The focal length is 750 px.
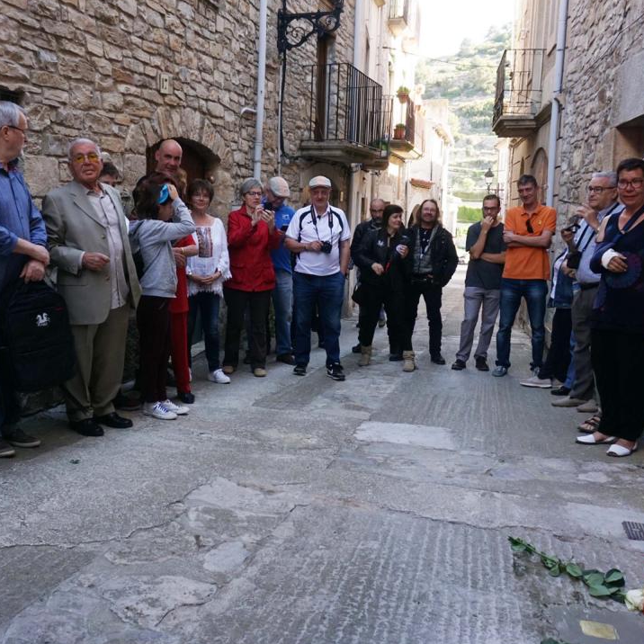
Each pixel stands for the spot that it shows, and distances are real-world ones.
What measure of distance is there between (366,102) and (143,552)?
1070 centimetres

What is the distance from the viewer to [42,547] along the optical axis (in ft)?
9.57

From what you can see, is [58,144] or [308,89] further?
[308,89]

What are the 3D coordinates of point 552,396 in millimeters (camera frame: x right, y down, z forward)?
(1911, 614, 6237)

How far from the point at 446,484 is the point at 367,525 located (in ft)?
2.47

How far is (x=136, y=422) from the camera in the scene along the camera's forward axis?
4.80m

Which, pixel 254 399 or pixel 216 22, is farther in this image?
pixel 216 22

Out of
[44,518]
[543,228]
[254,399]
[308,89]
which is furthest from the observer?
[308,89]

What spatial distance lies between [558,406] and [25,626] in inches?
176

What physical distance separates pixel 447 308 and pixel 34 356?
10.9 m

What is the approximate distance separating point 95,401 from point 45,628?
93.5 inches

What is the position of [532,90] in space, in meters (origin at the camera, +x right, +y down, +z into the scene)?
(3.32, -3.66, 11.80)

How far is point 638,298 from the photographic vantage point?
438 cm

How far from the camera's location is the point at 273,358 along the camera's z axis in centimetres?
737

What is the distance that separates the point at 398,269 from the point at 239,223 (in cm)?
182

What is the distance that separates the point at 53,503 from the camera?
11.0ft

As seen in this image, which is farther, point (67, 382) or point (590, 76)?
point (590, 76)

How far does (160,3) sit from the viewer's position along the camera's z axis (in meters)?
6.37

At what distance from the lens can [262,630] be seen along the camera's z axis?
94.1 inches

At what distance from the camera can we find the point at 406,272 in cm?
746

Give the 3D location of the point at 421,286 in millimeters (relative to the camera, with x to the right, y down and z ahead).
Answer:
(994, -356, 7486)

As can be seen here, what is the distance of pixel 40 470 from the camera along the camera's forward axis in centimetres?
377

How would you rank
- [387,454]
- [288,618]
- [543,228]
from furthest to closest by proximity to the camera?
[543,228] → [387,454] → [288,618]
